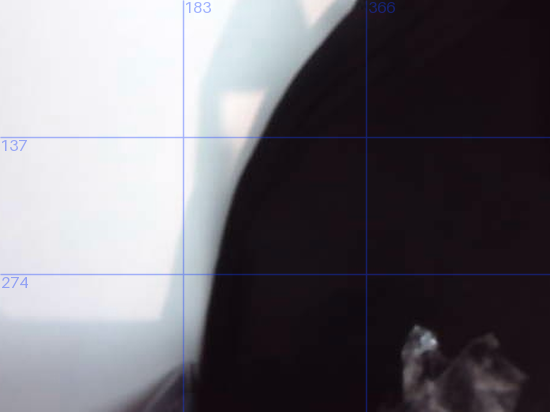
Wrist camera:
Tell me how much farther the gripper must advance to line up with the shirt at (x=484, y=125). 51 mm
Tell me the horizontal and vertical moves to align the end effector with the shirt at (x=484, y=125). 43 mm right, 28 mm up
